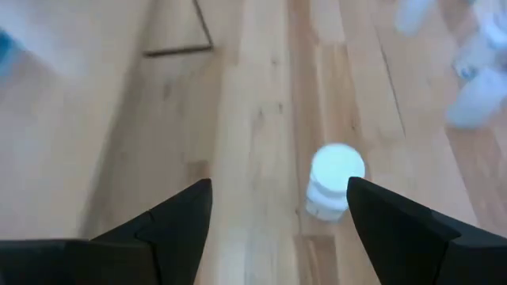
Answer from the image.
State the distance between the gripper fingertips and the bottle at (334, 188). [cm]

9.2 cm

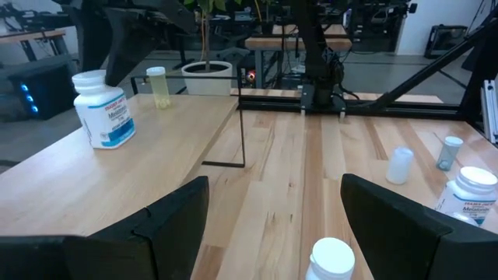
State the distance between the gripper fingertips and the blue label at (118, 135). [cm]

25.3 cm

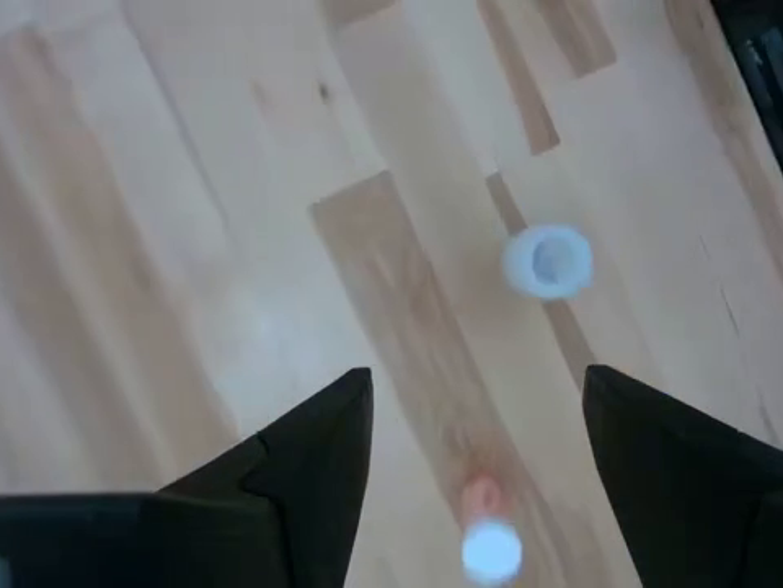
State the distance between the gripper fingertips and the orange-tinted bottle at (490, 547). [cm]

14.7 cm

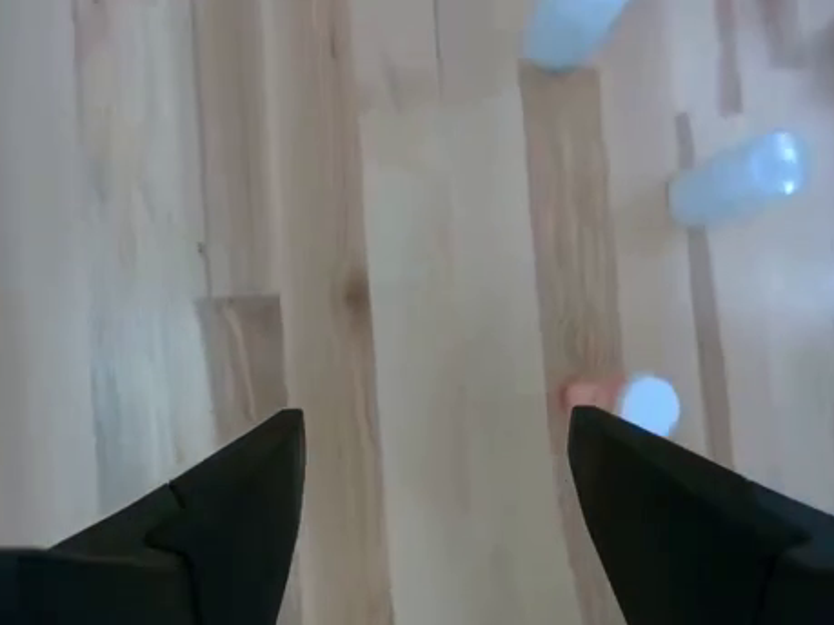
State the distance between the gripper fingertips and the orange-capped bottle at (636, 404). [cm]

16.9 cm

